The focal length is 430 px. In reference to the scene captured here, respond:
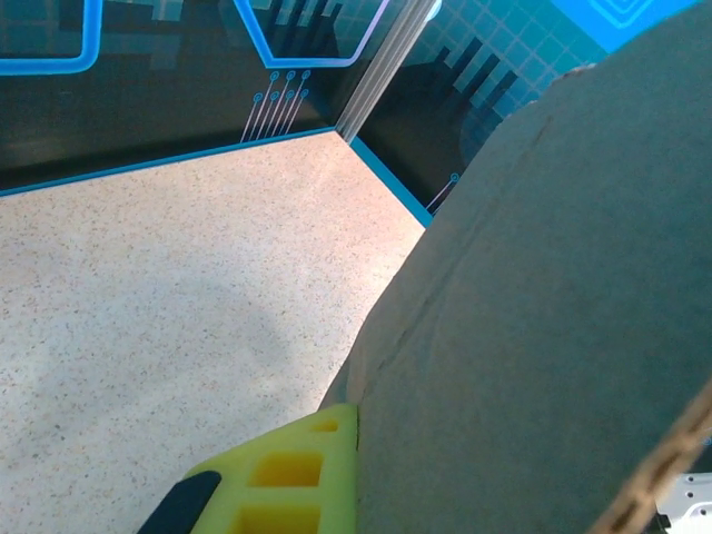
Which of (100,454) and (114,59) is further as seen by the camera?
(114,59)

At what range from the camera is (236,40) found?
0.575 metres

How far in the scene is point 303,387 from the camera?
53.4cm

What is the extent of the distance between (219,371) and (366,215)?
41.3 centimetres

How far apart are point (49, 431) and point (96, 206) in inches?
10.85

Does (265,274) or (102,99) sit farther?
(265,274)

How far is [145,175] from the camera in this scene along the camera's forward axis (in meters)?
0.604

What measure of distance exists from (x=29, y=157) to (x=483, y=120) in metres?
0.694

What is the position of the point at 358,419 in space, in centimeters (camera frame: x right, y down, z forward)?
(0.1, 2.9, 8.0)

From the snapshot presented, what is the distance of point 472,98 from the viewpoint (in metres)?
0.789

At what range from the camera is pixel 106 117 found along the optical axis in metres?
0.527

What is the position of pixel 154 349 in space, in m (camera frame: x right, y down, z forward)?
(-0.221, 0.091, 0.472)

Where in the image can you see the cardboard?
[534,312]

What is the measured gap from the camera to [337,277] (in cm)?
67.3

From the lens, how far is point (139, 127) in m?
0.576

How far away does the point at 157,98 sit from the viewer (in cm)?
56.0

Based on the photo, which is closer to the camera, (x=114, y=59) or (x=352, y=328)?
(x=114, y=59)

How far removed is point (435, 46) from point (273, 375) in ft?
2.132
